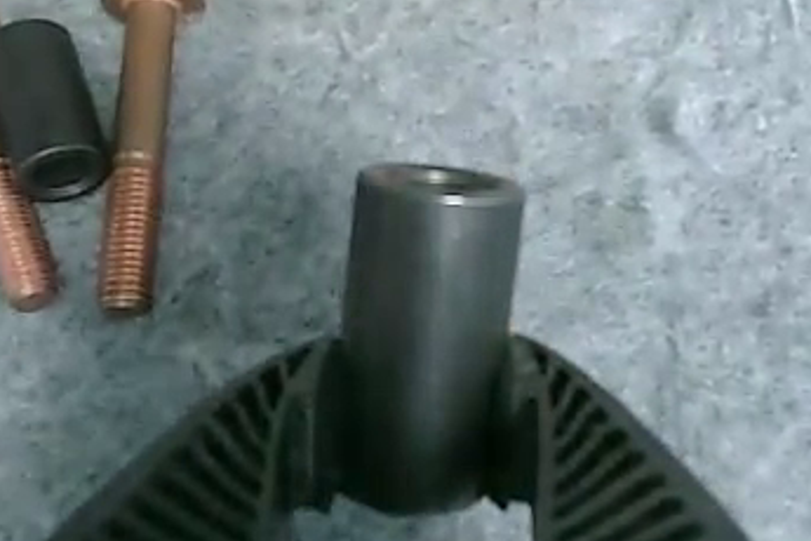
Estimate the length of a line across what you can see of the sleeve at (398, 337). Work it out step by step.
Actual size ≈ 1.9 cm
Opposite edges: (341, 331), (504, 349)
Size in the image = √((504 - 341)² + (349 - 331)²) = 164 px
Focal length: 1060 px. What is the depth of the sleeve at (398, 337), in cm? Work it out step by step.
Distance = focal length × actual size / size in the image = 1060 × 1.9 / 164 = 12.3 cm
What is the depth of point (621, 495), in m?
0.098
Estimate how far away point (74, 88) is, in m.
0.209
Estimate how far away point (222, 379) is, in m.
0.189
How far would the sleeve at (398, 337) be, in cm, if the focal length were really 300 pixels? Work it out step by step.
Distance = focal length × actual size / size in the image = 300 × 1.9 / 164 = 3.5 cm
